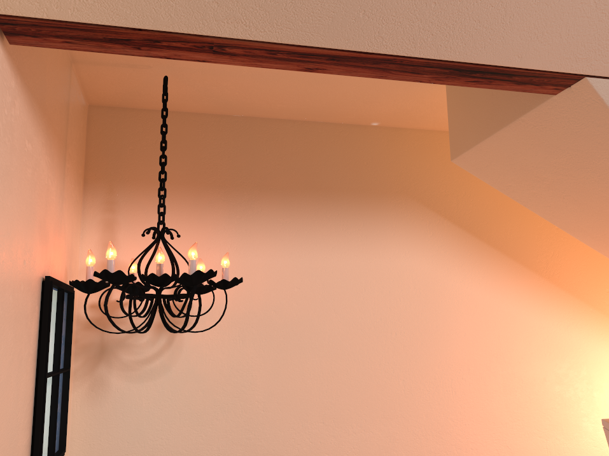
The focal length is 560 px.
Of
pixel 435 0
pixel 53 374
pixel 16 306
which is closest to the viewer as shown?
pixel 435 0

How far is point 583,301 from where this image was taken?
297 centimetres

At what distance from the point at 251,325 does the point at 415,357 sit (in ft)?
2.67

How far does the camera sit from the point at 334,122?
9.46 feet

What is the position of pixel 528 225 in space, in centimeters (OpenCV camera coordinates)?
(119, -1, 299)

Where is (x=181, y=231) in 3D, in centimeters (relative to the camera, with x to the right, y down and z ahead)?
(-56, 2, 258)

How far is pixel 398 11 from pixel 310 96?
3.98 feet

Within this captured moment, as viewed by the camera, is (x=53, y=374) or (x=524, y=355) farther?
(x=524, y=355)

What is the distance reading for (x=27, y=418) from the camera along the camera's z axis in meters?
1.65

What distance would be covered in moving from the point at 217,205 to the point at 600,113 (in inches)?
63.7

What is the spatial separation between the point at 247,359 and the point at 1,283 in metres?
1.33

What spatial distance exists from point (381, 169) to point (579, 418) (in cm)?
163

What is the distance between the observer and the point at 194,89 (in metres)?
2.50

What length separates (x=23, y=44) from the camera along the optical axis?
4.56 feet

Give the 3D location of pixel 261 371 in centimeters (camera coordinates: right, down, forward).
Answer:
(-20, 65, 253)

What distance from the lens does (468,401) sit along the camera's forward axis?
2726 millimetres

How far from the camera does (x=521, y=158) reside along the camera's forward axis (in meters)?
2.08

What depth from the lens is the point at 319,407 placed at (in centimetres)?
256

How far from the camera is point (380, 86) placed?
8.15ft

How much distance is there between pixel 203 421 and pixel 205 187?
1062 millimetres

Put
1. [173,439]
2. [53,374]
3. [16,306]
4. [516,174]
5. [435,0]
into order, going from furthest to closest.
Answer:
[173,439]
[516,174]
[53,374]
[16,306]
[435,0]

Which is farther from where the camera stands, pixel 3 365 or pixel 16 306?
pixel 16 306

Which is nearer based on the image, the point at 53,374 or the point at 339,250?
the point at 53,374
